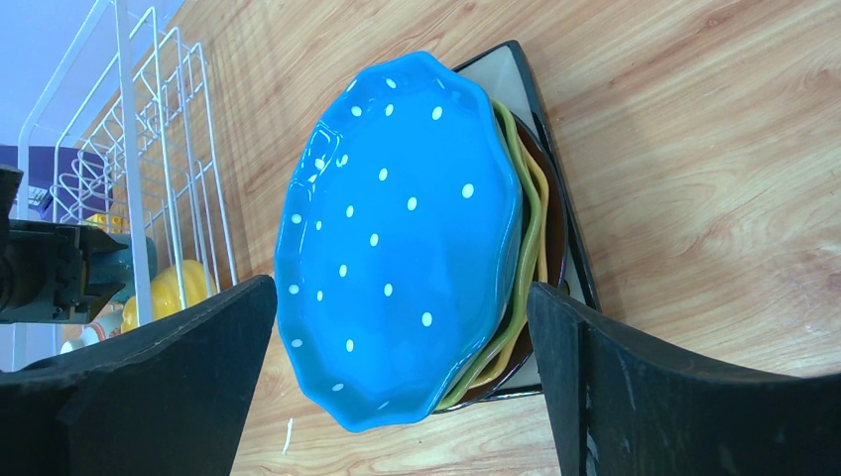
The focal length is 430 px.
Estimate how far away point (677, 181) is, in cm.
22.4
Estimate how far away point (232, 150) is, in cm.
47.8
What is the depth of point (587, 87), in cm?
25.7
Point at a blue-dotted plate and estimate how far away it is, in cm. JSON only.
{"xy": [398, 238], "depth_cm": 22.7}
